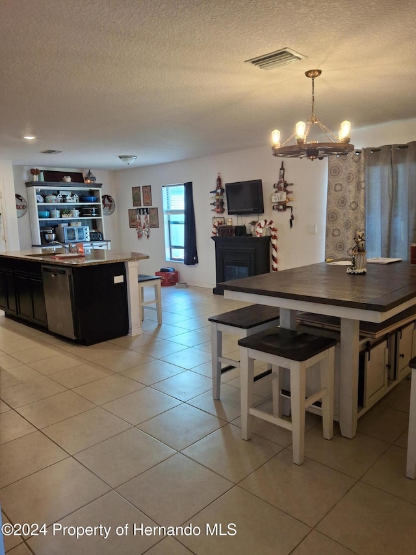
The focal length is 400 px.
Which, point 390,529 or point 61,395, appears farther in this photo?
point 61,395

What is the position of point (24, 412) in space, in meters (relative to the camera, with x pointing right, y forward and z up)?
(-1.28, 2.80, -0.94)

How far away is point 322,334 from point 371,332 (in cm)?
29

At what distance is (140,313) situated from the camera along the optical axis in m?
4.61

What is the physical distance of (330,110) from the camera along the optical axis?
409cm

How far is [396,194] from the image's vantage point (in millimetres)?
4770

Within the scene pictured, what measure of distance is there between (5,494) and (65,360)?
1915 mm

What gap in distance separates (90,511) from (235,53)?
268cm

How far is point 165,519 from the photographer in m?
1.76

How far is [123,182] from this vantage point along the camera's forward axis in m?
8.73

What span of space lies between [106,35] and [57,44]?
34cm

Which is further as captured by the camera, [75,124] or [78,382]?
[75,124]

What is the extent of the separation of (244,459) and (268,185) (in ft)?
15.6

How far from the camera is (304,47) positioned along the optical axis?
2477mm

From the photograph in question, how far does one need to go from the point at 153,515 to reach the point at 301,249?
4.71 metres

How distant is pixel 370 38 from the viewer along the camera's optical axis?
2385mm

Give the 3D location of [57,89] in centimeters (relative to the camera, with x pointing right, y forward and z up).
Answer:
(-119, 317, 148)

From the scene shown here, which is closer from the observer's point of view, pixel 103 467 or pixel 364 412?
pixel 103 467

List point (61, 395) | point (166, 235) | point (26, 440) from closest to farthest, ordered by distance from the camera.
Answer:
point (26, 440)
point (61, 395)
point (166, 235)

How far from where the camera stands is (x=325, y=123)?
15.5 ft

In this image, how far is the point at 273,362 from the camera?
7.14 feet

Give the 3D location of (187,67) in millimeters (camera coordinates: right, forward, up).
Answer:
(-141, 2775, 1446)

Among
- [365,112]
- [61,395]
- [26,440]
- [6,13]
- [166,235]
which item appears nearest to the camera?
[6,13]
